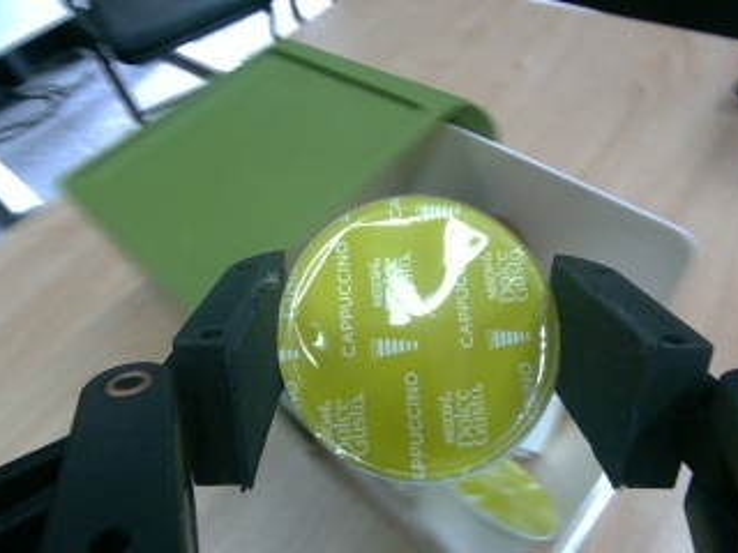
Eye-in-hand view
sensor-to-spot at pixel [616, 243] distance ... 20.0 centimeters
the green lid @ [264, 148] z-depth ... 22.7 centimeters
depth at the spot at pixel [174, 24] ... 102.4 centimeters
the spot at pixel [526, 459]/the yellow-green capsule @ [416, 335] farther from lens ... the spot at pixel [526, 459]
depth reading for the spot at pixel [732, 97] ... 37.2 centimeters
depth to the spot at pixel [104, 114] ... 178.1 centimeters
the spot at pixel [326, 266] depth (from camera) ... 9.4 centimeters
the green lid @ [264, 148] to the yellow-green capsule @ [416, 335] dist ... 16.3 centimeters
